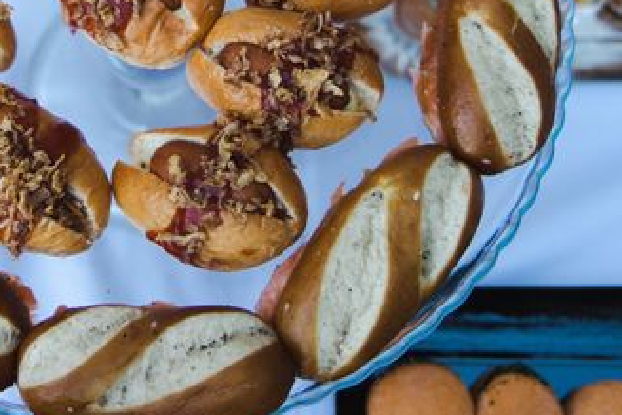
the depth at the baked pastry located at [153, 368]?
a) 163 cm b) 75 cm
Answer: b) 75 cm
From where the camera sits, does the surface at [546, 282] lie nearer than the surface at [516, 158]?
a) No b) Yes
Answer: a) No
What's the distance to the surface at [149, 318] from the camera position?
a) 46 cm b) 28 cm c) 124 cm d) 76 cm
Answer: d) 76 cm
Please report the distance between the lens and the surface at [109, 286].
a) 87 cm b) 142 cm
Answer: a) 87 cm
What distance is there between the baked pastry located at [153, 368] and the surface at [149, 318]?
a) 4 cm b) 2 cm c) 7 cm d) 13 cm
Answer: b) 2 cm
